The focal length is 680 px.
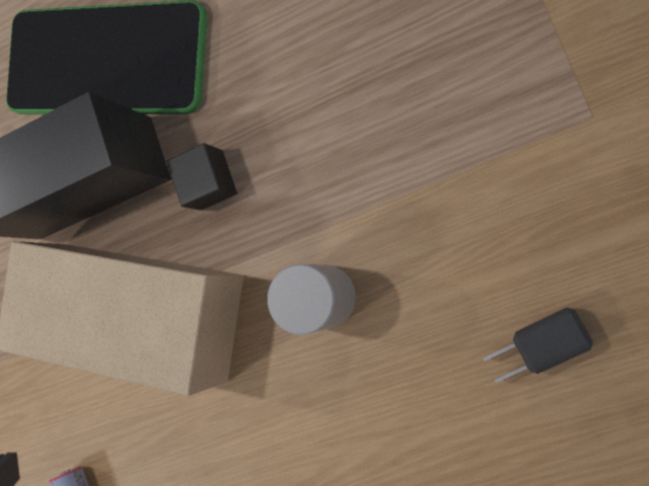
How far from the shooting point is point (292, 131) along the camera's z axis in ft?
1.356

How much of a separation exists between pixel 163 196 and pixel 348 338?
151 mm

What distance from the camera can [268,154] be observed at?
1.369 feet

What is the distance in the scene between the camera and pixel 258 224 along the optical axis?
41.8 centimetres

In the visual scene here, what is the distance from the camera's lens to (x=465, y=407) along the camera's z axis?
0.376 m

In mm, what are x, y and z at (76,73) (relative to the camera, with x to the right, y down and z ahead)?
(-165, -113, 452)

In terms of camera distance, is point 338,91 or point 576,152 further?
point 338,91

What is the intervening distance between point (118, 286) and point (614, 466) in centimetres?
28.5

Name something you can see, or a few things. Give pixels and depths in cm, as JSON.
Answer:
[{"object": "phone", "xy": [109, 57], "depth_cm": 44.5}, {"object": "cylinder", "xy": [310, 298], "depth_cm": 35.8}, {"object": "box", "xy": [120, 315], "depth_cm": 38.6}, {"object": "block", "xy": [201, 177], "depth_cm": 40.1}, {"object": "plug", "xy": [549, 342], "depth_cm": 35.0}]

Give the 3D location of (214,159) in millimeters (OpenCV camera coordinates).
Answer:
(-66, -50, 407)

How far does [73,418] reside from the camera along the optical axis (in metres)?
0.452

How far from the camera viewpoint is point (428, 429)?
382mm

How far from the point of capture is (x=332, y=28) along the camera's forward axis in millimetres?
408

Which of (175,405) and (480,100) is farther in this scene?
(175,405)

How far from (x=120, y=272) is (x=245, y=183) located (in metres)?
0.093

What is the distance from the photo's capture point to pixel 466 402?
376 millimetres

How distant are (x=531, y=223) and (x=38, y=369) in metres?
0.335
